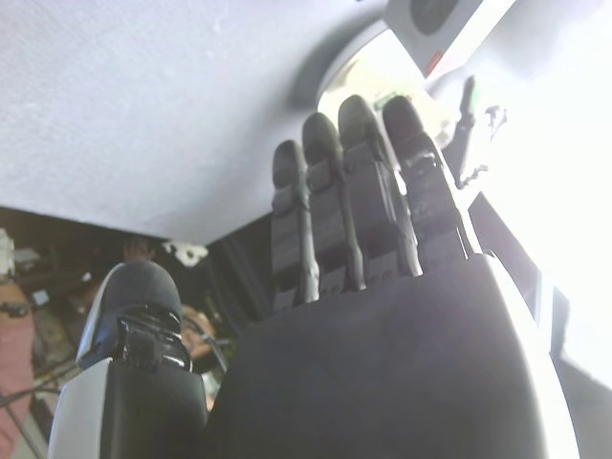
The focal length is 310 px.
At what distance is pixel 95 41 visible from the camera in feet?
0.618

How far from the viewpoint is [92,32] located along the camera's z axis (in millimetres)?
182

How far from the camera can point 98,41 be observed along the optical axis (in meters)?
0.189

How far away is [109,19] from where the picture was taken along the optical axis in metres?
0.181

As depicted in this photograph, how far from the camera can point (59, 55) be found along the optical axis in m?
0.183
